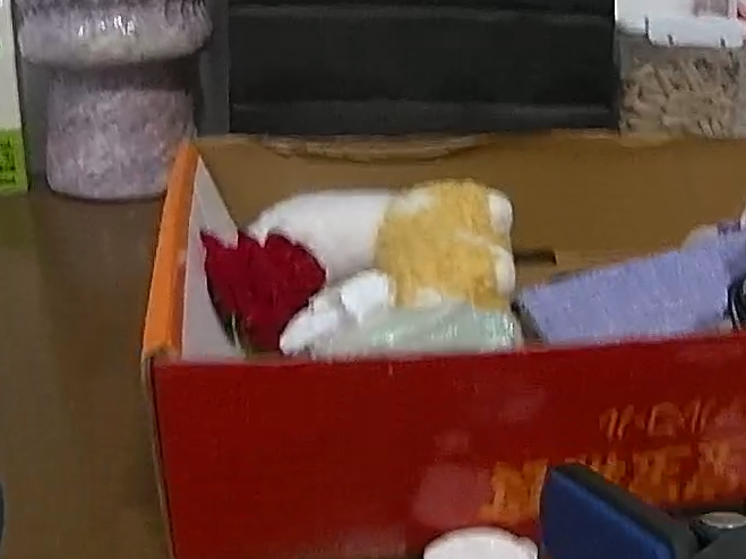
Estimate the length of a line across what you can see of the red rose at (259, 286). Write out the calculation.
Real size ≈ 4.4 cm
Opposite edges: (203, 246), (297, 313)
Size in the image = √((297 − 203)² + (313 − 246)²) = 115 px
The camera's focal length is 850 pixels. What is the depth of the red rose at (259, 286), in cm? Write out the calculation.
Depth = focal length × real size / size in the image = 850 × 4.4 / 115 = 32.5 cm
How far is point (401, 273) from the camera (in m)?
0.321
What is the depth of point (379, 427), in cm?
21.0
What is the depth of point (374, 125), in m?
0.545
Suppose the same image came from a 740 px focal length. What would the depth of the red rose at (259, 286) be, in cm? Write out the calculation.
Depth = focal length × real size / size in the image = 740 × 4.4 / 115 = 28.3 cm
